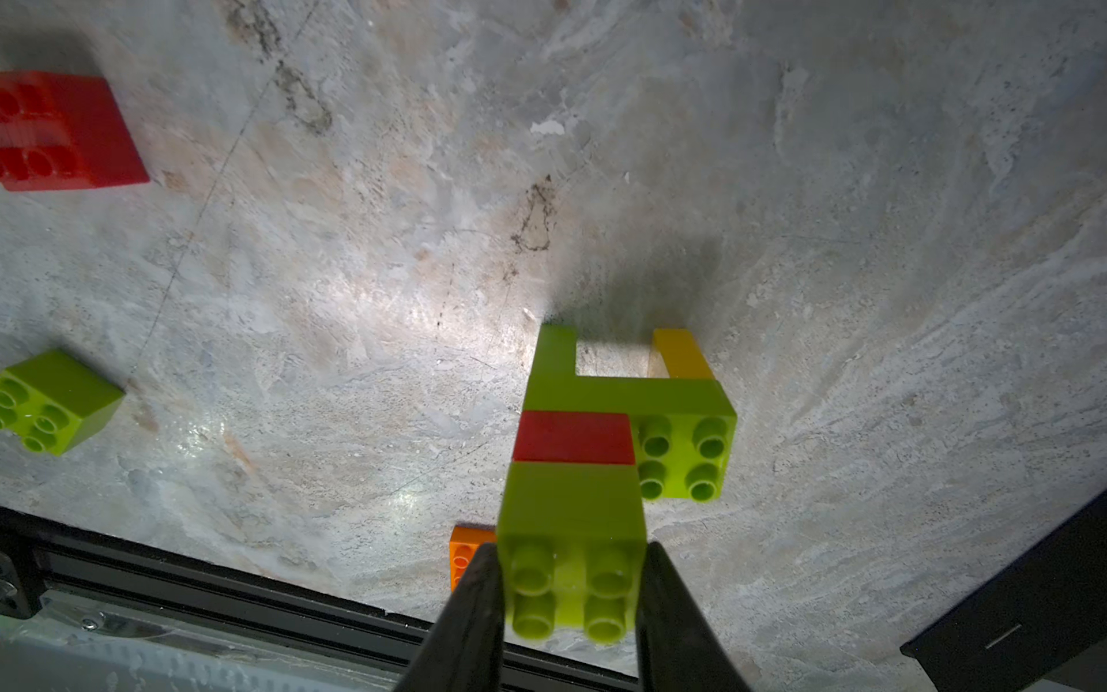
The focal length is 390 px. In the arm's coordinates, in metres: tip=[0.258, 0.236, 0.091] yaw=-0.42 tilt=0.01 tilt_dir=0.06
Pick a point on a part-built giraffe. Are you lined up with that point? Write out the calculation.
Part-built giraffe: at (683, 396)
Spot straight below the gripper: (566, 563)
Gap right in the picture ≈ 0.036 m
Gap up in the picture ≈ 0.019 m
Picture right, in the arm's axes = (cos(yaw), sin(yaw)) = (cos(-0.42), sin(-0.42)) = (0.913, -0.408)
Picture up, in the arm's axes = (-sin(yaw), cos(yaw)) = (0.408, 0.913)
Move = gap right × picture right + gap up × picture up = 0.036 × (0.913, -0.408) + 0.019 × (0.408, 0.913) = (0.041, 0.003) m
New position = tip + move = (0.258, 0.236) + (0.041, 0.003) = (0.299, 0.239) m
Distance to move = √(0.041² + 0.003²) = 0.041 m
Lined up (within 0.02 m)? 0.041 ≥ 0.02, so no
